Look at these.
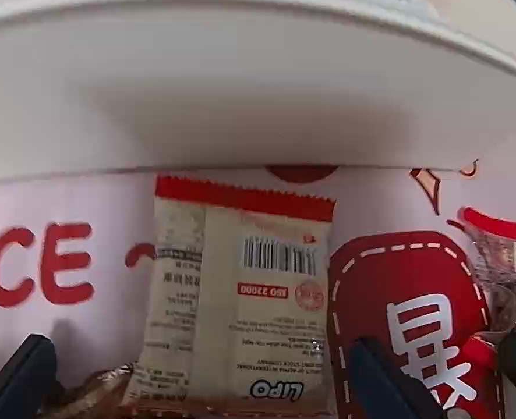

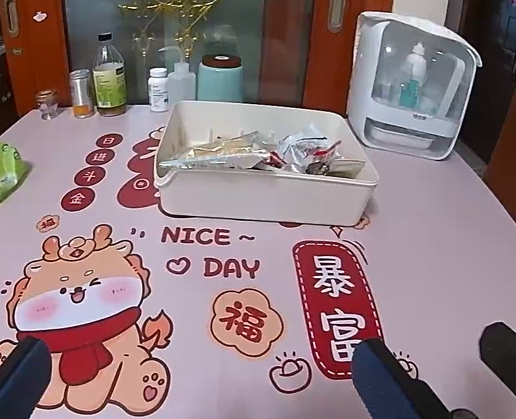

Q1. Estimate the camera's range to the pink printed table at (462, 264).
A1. approx. 50.4 cm

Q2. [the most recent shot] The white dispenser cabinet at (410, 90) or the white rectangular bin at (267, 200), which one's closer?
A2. the white rectangular bin

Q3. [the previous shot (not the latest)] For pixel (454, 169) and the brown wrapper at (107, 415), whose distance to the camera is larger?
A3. pixel (454, 169)

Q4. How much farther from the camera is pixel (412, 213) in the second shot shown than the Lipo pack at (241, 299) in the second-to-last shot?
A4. 48.1 cm

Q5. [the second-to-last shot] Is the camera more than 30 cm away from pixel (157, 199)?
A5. no

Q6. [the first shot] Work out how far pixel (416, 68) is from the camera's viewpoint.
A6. approx. 9.7 cm

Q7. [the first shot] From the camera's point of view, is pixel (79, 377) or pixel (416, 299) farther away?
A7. pixel (416, 299)

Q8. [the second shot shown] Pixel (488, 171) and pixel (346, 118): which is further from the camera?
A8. pixel (488, 171)

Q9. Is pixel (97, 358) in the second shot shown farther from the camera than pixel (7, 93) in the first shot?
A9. yes

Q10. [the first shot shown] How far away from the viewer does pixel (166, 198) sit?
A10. approx. 12.8 cm

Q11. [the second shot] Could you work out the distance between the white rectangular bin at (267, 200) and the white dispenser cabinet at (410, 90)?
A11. approx. 46.2 cm

